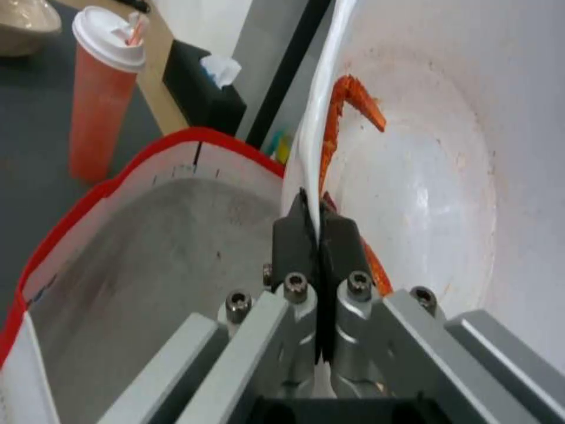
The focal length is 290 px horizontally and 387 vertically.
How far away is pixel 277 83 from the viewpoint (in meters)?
0.90

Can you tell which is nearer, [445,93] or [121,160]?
[445,93]

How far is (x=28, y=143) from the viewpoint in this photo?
1.514 feet

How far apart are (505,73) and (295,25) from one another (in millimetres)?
821

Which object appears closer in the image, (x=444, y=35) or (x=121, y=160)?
(x=444, y=35)

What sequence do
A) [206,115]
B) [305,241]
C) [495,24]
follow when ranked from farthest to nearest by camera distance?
[206,115] → [495,24] → [305,241]

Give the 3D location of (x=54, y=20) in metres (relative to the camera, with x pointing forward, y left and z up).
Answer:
(0.563, 0.456, 0.286)

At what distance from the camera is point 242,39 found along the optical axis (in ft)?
2.73

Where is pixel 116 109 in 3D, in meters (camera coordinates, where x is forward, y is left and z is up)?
(0.424, 0.250, 0.116)

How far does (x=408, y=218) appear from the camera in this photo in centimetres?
21.5

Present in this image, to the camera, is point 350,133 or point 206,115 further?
point 206,115

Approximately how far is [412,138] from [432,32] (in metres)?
0.05

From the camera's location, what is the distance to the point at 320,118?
0.403ft

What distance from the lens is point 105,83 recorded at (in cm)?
39.3

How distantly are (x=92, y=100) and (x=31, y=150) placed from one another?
0.16m

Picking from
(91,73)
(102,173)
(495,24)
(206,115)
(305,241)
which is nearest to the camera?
(305,241)

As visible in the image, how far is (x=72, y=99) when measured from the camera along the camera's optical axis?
568mm

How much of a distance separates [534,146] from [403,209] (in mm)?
87

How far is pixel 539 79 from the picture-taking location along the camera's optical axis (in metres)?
0.17

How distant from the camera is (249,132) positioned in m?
1.01

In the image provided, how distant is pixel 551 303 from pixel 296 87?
0.92 m

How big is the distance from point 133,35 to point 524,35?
0.43 meters

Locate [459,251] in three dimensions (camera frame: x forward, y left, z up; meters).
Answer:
(0.215, -0.134, -0.023)
